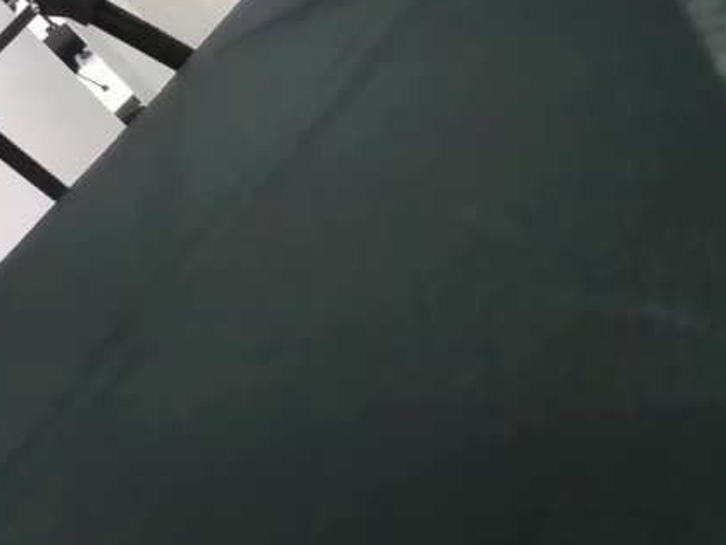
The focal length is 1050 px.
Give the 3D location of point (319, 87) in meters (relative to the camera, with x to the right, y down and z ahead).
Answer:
(-0.019, -0.084, 0.479)

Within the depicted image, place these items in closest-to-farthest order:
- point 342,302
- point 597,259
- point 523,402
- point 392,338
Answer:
point 523,402 < point 597,259 < point 392,338 < point 342,302

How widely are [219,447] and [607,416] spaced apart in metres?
0.129

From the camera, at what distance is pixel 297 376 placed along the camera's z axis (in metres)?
0.299

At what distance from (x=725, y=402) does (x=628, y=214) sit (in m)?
0.072

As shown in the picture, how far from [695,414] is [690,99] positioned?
0.109 m

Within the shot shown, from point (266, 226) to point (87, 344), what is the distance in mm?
93

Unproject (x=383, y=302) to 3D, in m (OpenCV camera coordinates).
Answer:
(0.006, 0.009, 0.298)

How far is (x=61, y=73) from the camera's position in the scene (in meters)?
2.441

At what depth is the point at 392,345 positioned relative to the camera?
0.910 ft

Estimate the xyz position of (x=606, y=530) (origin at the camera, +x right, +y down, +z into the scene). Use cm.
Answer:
(4.3, 4.6, 18.7)

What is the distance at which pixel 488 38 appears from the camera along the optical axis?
0.391 metres

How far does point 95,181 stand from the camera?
0.623m

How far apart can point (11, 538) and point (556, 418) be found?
0.205m

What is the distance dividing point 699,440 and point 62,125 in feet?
7.871

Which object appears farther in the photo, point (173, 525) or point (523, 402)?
point (173, 525)

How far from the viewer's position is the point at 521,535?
199 millimetres

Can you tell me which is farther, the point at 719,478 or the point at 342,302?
the point at 342,302

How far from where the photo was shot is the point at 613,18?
0.336 metres

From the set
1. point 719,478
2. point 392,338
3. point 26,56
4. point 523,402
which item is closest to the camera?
point 719,478

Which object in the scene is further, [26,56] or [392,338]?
[26,56]

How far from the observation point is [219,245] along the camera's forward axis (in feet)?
1.359

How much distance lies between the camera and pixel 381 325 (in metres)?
0.290
